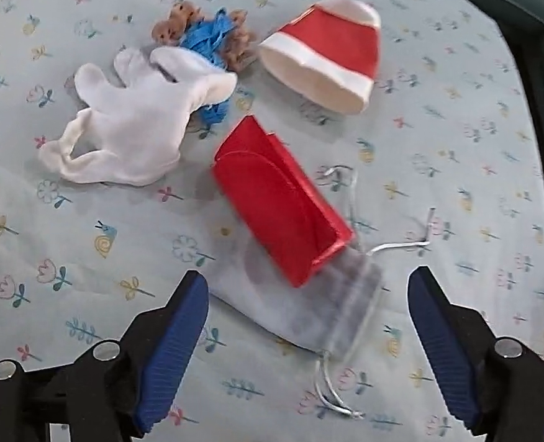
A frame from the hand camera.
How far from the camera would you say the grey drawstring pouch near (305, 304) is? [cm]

23.5 centimeters

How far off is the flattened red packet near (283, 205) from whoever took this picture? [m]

0.214 meters

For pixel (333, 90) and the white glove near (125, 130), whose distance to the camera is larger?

Pixel (333, 90)

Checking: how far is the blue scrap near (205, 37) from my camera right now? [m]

0.233 meters

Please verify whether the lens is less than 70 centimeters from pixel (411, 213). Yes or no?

Yes

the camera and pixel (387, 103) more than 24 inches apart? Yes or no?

No

